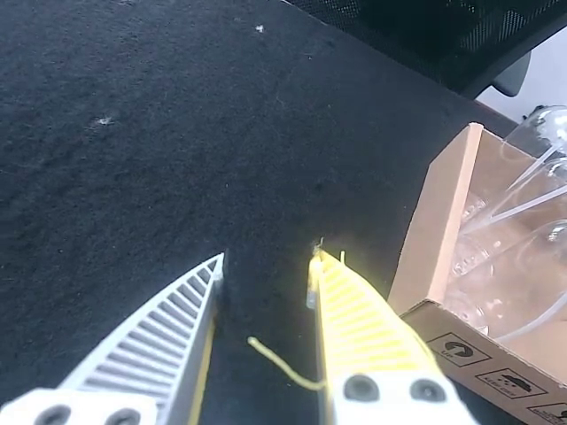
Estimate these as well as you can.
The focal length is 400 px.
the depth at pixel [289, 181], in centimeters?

roughly 26.5 centimeters

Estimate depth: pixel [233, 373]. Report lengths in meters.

roughly 0.189 meters

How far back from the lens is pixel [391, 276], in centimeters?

roughly 24.7 centimeters

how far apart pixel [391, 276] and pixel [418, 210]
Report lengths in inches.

roughly 2.3 inches

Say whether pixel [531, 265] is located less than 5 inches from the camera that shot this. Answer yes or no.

no

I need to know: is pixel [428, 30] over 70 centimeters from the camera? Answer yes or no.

no

